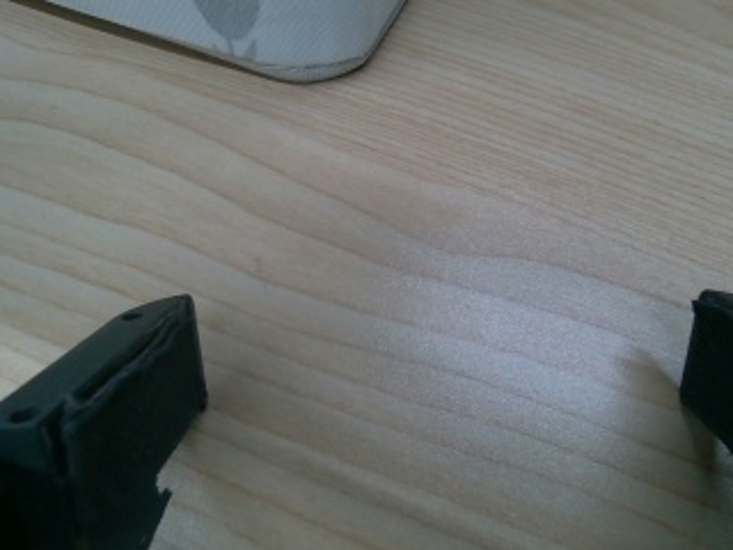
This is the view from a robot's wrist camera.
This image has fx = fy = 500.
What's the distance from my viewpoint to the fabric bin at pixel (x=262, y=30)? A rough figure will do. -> 0.12 metres
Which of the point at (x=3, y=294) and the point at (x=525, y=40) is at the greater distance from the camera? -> the point at (x=525, y=40)
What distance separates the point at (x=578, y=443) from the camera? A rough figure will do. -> 0.09 metres
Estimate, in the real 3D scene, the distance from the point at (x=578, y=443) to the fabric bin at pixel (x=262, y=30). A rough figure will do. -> 0.11 metres
